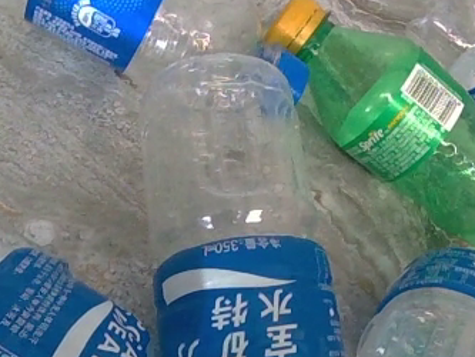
1. The blue label at [36, 342] and the yellow cap at [301, 14]: distance? [centimeters]
Estimated: 18.5 centimeters.
2. Width across the yellow cap at [301, 14], please. [centimeters]
About 1.7 centimeters.
3. What's the range from the camera to the yellow cap at [301, 14]? [centimeters]
Roughly 25.7 centimeters from the viewpoint.
4. how long is the thing, the yellow cap at [301, 14]
[centimeters]
I'd say 2.6 centimeters.
